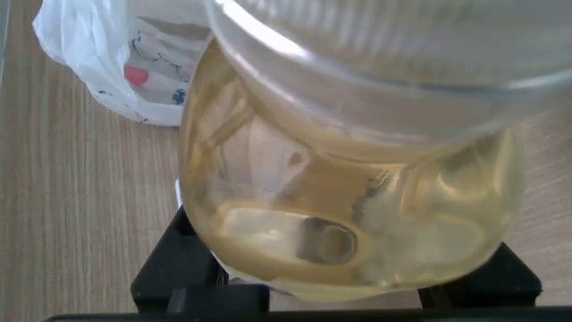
- camera to the spot at pixel (82,211) longer than camera to the spot at pixel (130,156)? (yes/no)
- No
- Camera distance of the spot at pixel (108,235) in cm? Reply in plain English.
- The camera sees the spot at pixel (108,235) at a depth of 23.4 centimetres.
- How far is the spot at pixel (130,156) away from the spot at pixel (108,235) in cm? Reply in plain English.
- Measured in 3D, the distance from the spot at pixel (130,156) to the spot at pixel (108,235) is 7.5 centimetres.
- How far would I have to move to get from the spot at pixel (118,152) to the spot at pixel (82,211) in a straight line in cm? Reply in plain English.
- Going straight from the spot at pixel (118,152) to the spot at pixel (82,211) covers 6.0 centimetres.
- Estimate the distance between the camera and the spot at pixel (93,38). Answer in cm. Reply in plain English.
- The camera sees the spot at pixel (93,38) at a depth of 22.1 centimetres.
- Estimate depth: the spot at pixel (94,215). Answer in cm. Reply in plain English.
- Looking through the camera, the spot at pixel (94,215) is about 23.6 centimetres away.
- How far does the camera sit from the spot at pixel (85,136) in cm? Reply in plain English.
- The z-distance from the camera to the spot at pixel (85,136) is 26.1 centimetres.
